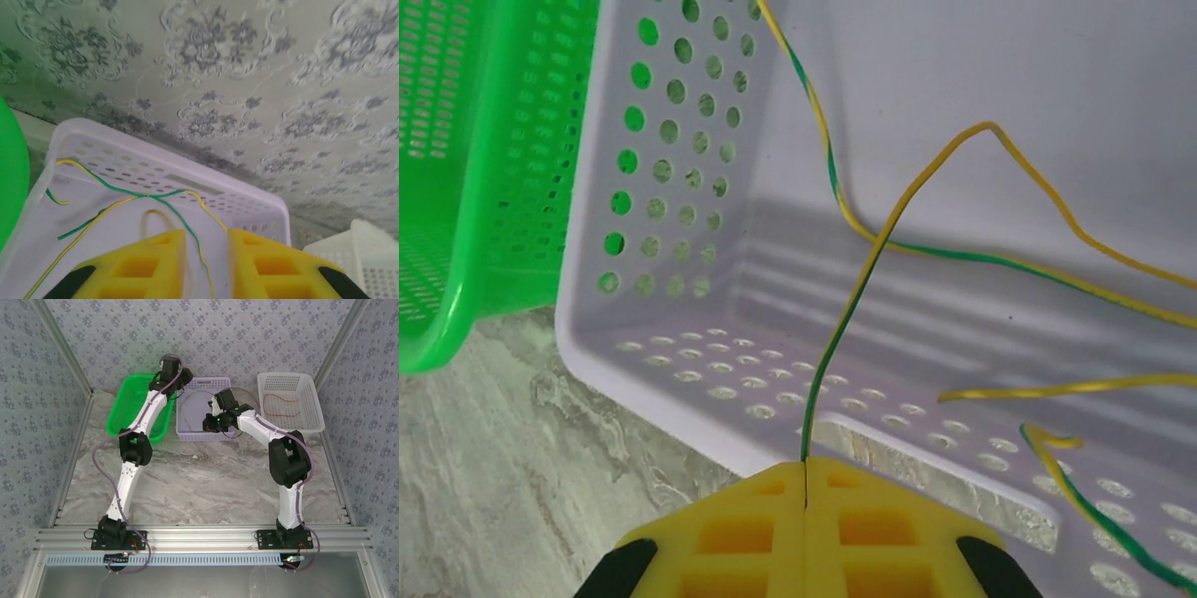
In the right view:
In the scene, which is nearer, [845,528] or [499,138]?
[845,528]

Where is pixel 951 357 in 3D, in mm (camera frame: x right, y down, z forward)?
(56, 21, 177)

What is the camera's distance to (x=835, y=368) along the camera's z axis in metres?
0.191

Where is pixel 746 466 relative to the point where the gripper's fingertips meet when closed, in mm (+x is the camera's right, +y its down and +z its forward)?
(-15, 7, 31)

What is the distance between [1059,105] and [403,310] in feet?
0.963

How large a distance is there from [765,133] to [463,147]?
0.285 metres

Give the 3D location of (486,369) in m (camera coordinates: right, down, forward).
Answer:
(-0.231, 0.052, 0.357)

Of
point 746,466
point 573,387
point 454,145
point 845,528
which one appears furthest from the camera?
point 454,145

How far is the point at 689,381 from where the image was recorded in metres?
0.151

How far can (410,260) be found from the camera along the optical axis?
0.281 meters

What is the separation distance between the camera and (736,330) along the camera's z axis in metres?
0.208

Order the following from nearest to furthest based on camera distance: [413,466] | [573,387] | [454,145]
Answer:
[573,387], [454,145], [413,466]

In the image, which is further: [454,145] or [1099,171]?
[454,145]

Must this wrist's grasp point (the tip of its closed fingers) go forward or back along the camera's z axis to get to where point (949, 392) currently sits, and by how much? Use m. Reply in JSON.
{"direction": "forward", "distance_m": 0.084}

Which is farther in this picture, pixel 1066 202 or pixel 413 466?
pixel 413 466

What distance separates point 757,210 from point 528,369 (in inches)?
8.53

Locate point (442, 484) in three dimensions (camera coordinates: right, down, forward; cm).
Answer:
(-29.4, 15.2, 39.6)

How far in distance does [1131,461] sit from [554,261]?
0.784ft

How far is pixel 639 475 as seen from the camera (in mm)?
267

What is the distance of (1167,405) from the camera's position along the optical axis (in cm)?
14.4

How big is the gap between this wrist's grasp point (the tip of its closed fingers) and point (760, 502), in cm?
2.2

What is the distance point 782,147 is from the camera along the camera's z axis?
209mm

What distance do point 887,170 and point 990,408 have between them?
0.096 metres

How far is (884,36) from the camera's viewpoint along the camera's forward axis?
18.7 centimetres

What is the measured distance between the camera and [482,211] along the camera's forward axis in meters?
0.173

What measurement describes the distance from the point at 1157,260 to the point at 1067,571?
0.312 ft

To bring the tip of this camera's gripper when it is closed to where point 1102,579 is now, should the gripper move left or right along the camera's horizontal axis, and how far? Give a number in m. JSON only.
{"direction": "right", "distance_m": 0.061}
